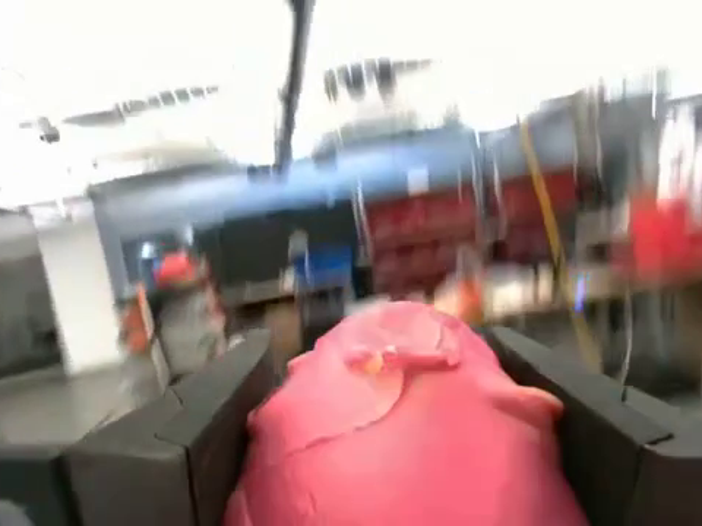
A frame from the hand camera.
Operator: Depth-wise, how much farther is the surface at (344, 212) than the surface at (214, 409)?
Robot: 3.98 m
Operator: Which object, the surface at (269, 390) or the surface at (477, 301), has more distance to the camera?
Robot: the surface at (477, 301)
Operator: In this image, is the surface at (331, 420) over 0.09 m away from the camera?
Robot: no
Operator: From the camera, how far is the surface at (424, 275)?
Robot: 4.02 m
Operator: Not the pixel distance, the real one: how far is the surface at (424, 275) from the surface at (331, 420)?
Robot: 4.00 m
